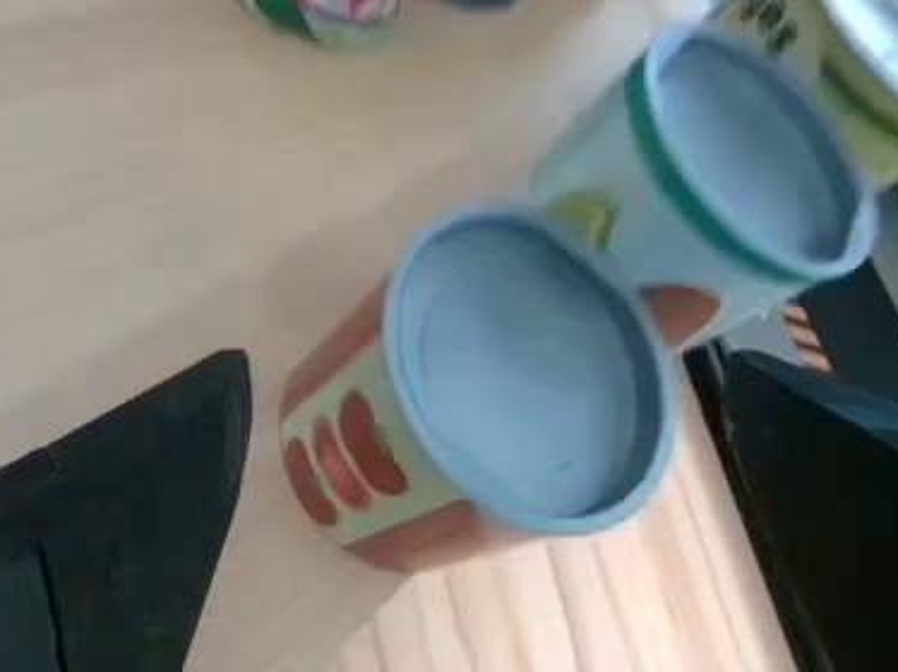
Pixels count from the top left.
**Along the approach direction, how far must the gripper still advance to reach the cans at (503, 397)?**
It's 3 cm.

